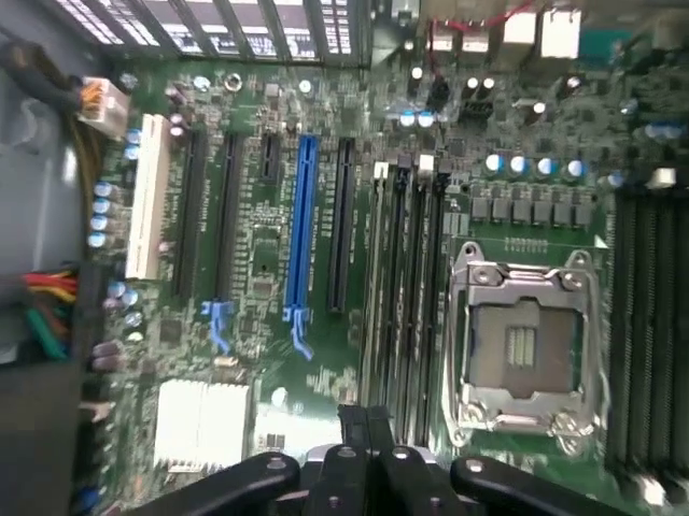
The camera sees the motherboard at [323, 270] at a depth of 223 mm.
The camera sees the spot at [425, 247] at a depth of 219 mm.
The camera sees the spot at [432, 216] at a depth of 220 mm.
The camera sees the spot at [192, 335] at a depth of 224 mm.
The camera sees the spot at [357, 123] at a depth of 227 mm.
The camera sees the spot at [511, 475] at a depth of 89 mm.
